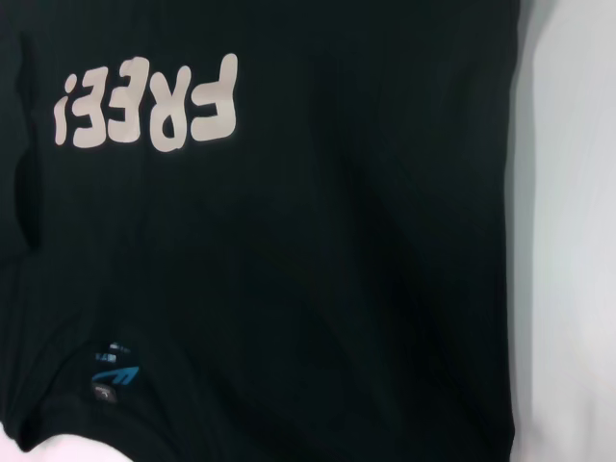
Question: Would pixel [497, 145] be more than 100 mm from the camera in this shot? Return a boolean.
Answer: true

Question: Would pixel [270, 29] be more than 130 mm from the camera in this shot? Return a boolean.
Answer: true

Question: Would pixel [247, 214] be more than 600 mm from the camera in this shot? Return a boolean.
Answer: false

Question: Would pixel [452, 145] be more than 300 mm from the camera in this shot? Return a boolean.
Answer: false

